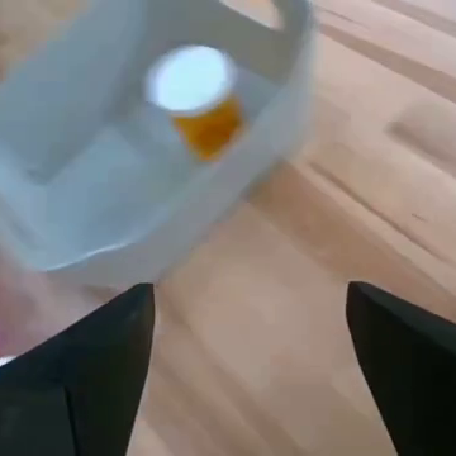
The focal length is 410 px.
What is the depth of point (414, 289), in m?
0.218
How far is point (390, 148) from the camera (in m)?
0.254
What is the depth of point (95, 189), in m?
0.296
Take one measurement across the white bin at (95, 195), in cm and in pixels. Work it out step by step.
Real span ≈ 15.1 cm
Opposite edges: (70, 25), (227, 208)
Span in the image = √((227 - 70)² + (208 - 25)²) = 241 px
